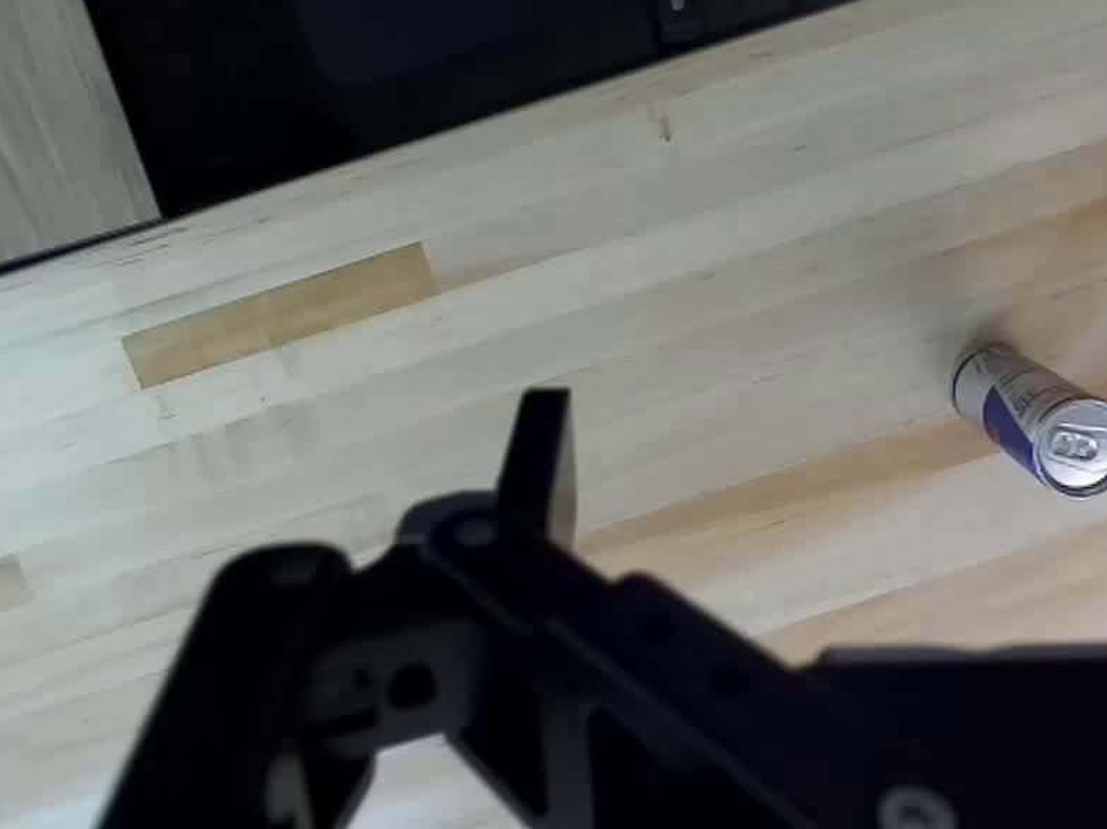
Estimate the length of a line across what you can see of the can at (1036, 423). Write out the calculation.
Physical size ≈ 5.1 cm
Endpoints: (1016, 460), (1063, 378)
Apparent size = √((1063 - 1016)² + (460 - 378)²) = 95 px
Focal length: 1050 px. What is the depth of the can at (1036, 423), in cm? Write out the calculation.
Distance = focal length × physical size / apparent size = 1050 × 5.1 / 95 = 56.4 cm
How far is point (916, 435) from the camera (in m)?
0.666
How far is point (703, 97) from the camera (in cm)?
61.7
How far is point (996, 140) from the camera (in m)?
0.632
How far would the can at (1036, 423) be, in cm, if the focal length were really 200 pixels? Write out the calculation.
Distance = focal length × physical size / apparent size = 200 × 5.1 / 95 = 10.7 cm
